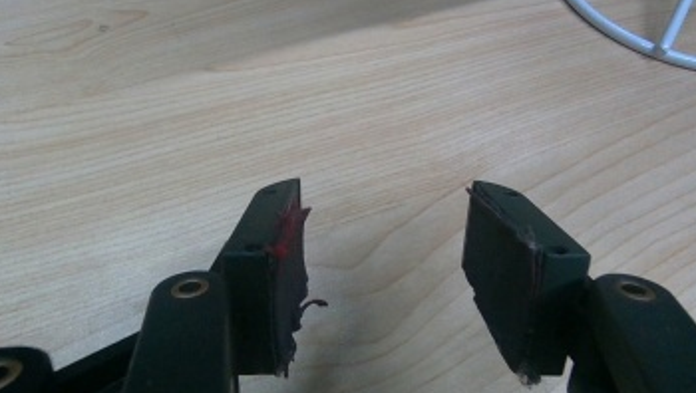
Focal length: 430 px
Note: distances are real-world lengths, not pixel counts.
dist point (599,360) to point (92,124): 0.181 metres.
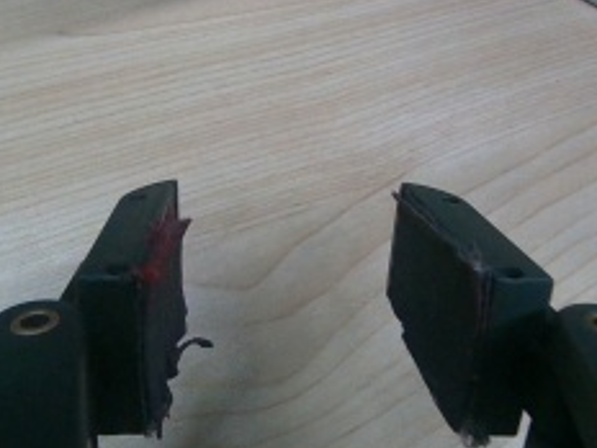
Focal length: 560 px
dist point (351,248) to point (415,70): 0.075 metres.
